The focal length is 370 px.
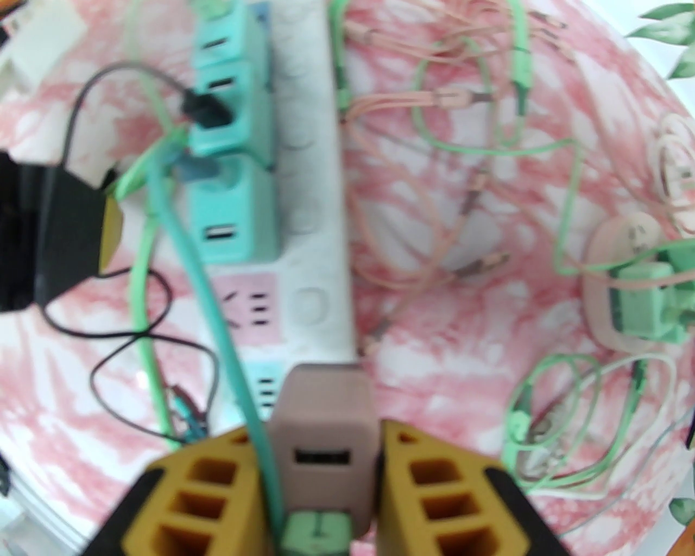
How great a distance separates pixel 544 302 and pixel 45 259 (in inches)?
10.72

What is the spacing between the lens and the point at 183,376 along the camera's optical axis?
0.660 feet

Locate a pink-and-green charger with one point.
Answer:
(636, 294)

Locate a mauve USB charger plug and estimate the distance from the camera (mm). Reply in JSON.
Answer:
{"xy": [323, 428], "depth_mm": 70}

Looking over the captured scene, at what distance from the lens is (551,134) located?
20.8 cm

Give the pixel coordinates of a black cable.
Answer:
[120,335]

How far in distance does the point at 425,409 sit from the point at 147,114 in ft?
0.861

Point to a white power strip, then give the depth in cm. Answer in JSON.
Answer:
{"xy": [309, 218], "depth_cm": 16.9}

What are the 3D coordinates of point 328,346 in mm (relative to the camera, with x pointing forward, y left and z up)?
(167, -1, -39)

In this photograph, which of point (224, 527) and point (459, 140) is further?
point (459, 140)

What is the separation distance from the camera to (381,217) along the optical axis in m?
0.205

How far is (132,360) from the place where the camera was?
202 millimetres

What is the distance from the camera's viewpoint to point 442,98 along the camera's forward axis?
0.196 meters

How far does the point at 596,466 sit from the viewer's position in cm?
19.3

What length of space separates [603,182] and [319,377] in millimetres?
258

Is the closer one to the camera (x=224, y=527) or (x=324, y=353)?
(x=224, y=527)

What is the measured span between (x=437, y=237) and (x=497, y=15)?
0.662 ft

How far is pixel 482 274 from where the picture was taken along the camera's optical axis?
0.668 ft

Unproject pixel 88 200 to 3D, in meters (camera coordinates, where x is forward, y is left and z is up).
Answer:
(0.129, 0.102, 0.027)

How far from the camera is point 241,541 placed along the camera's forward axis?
0.042m

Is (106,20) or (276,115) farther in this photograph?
(106,20)
